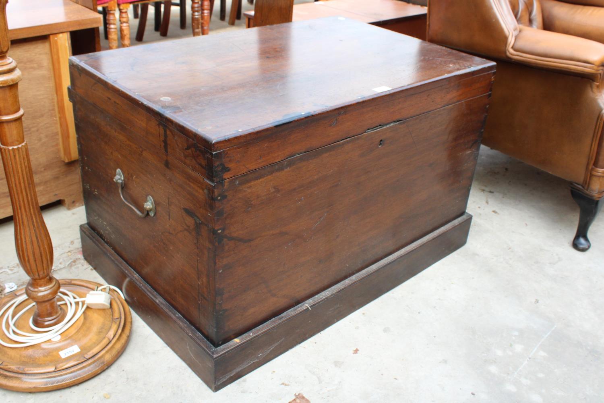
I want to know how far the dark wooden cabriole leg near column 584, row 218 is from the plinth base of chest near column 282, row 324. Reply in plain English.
The segment joining the dark wooden cabriole leg near column 584, row 218 and the plinth base of chest near column 282, row 324 has a length of 1.09 m.
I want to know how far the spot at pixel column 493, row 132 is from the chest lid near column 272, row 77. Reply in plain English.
The segment joining the spot at pixel column 493, row 132 and the chest lid near column 272, row 77 has a length of 0.96 m.
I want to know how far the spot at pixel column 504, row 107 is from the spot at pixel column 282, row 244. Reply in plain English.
The segment joining the spot at pixel column 504, row 107 and the spot at pixel column 282, row 244 has a length of 1.05 m.
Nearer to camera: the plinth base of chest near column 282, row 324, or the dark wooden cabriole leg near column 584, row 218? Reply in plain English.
Between the plinth base of chest near column 282, row 324 and the dark wooden cabriole leg near column 584, row 218, the one closer to the camera is the plinth base of chest.
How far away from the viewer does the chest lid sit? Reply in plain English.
The camera sees the chest lid at a depth of 2.27 m.
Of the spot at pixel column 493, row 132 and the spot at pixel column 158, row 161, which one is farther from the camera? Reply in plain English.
Comparing the spot at pixel column 158, row 161 with the spot at pixel column 493, row 132, the object at greater depth is the spot at pixel column 493, row 132.
